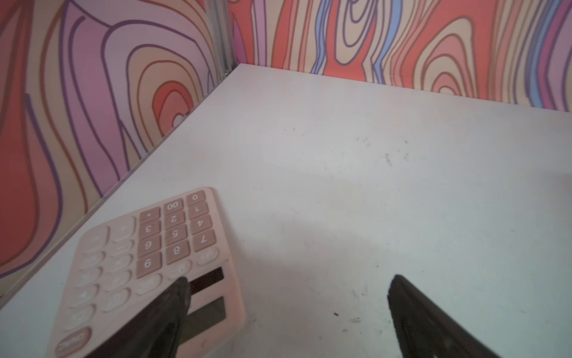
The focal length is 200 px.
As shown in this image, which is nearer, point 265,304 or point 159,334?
point 159,334

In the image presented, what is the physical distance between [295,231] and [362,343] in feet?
0.316

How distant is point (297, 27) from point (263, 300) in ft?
1.501

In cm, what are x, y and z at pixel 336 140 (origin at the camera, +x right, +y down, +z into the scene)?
(7.1, -4.8, 29.3)

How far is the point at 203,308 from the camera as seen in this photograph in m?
0.136

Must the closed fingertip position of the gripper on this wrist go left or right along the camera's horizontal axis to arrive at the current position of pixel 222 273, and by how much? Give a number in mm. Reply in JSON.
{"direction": "left", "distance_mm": 50}

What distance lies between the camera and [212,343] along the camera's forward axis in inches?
4.63

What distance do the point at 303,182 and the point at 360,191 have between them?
0.068 metres

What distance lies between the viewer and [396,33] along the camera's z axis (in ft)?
1.235

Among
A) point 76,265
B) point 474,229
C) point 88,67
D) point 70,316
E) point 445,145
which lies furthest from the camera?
point 445,145

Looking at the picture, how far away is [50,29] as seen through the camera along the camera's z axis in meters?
0.200

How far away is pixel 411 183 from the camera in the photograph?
24.5cm

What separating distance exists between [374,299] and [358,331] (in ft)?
0.088

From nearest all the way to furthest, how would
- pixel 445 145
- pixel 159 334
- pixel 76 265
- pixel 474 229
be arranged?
pixel 159 334, pixel 76 265, pixel 474 229, pixel 445 145

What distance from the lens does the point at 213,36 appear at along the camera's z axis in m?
0.437

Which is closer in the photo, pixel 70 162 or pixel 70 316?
pixel 70 316

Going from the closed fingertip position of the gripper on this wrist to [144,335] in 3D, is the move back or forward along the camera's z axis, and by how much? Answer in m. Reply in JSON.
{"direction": "back", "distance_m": 0.029}

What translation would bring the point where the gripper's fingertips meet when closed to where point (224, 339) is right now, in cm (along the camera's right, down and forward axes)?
(-3.8, 4.1, 2.6)

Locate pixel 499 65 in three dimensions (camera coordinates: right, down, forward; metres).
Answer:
(0.388, -0.190, 0.366)

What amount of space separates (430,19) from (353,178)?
328 millimetres

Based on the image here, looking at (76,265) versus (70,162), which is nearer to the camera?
(76,265)

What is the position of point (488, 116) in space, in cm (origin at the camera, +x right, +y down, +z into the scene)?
(34.1, -9.4, 34.0)

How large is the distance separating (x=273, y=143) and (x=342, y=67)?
0.891 ft

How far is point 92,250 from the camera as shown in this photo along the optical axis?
0.559ft

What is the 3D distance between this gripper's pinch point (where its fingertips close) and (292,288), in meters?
0.086

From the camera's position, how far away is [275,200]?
8.91 inches

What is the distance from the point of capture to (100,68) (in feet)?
0.811
